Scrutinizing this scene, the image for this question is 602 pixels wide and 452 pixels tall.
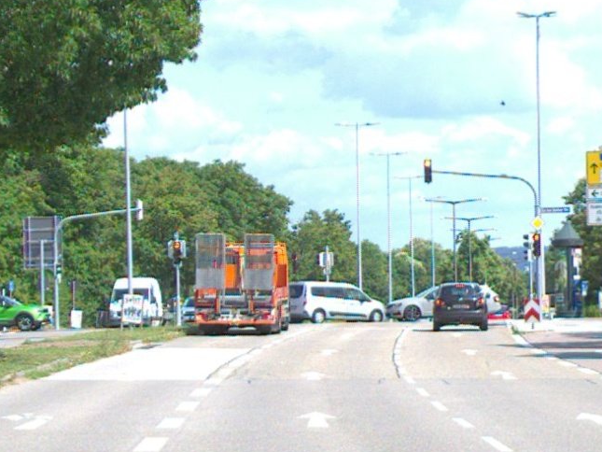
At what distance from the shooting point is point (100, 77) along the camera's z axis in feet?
206

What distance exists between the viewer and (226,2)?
6528 centimetres

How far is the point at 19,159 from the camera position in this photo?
234 ft

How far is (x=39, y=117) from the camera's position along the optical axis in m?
62.4

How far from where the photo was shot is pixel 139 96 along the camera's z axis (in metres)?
63.8

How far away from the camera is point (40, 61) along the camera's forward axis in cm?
6318

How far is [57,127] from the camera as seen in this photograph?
213 feet
